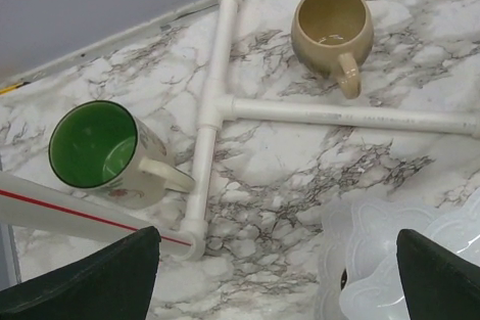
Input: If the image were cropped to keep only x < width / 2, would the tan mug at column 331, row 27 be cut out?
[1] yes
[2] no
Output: 1
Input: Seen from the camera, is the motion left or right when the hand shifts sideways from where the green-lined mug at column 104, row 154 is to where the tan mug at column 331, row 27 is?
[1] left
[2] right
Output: 2
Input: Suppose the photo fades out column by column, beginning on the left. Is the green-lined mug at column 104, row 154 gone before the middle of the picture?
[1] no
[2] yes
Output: 2
